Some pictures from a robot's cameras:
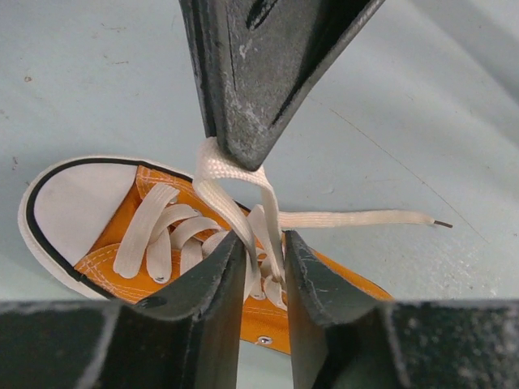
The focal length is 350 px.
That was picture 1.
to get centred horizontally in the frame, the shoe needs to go right.
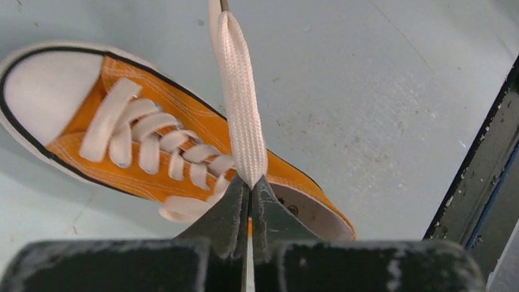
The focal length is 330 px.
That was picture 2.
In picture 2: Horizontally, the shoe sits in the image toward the left.
